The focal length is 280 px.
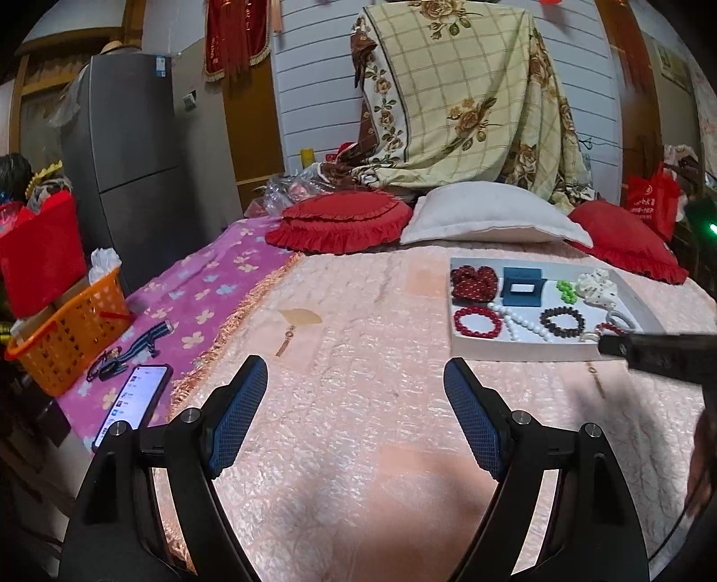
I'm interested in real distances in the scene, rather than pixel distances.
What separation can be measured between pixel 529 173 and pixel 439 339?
3.205 feet

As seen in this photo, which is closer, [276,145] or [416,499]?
[416,499]

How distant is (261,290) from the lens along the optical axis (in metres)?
0.48

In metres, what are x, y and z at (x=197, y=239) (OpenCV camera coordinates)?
(-0.983, -0.332, 1.510)

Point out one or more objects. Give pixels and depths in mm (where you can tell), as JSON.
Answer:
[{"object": "phone", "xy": [135, 403], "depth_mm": 241}, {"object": "tray", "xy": [516, 349], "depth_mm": 257}, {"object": "grey fridge", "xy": [135, 170], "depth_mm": 858}, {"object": "white pillow", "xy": [489, 215], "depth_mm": 502}, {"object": "orange basket", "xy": [67, 331]}]

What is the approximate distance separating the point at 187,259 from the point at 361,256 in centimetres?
51.4

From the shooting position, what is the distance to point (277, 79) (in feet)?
3.50

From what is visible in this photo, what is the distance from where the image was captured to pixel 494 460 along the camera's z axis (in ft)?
0.20

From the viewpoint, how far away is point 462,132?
88.3 centimetres

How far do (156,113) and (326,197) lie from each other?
1144mm

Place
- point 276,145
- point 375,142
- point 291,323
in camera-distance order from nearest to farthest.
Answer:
point 291,323
point 375,142
point 276,145

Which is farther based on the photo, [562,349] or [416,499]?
[562,349]

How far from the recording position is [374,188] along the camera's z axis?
963 mm

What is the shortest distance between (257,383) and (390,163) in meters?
1.10

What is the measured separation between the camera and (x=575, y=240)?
1.387 ft

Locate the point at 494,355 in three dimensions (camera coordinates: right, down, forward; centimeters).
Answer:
(15.1, 6.8, 26.7)

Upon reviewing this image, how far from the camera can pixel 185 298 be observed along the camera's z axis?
1.618 ft

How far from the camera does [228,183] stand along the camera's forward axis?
142.6 centimetres
